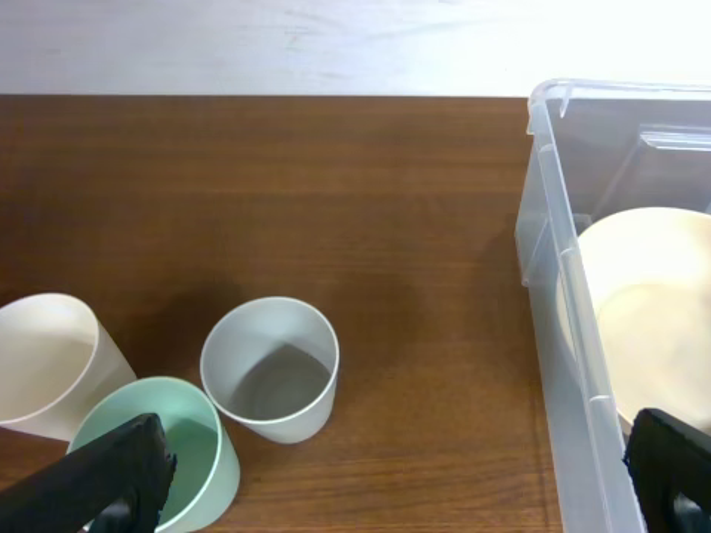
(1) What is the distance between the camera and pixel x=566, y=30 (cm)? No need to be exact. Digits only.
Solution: 47
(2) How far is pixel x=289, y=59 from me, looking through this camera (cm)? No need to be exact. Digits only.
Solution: 52
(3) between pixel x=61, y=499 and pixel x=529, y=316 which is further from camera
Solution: pixel x=529, y=316
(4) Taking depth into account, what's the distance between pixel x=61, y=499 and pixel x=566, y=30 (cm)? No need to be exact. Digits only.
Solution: 54
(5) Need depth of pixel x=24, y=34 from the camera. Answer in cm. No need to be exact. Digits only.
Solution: 51
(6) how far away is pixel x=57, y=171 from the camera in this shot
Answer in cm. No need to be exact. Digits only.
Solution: 50
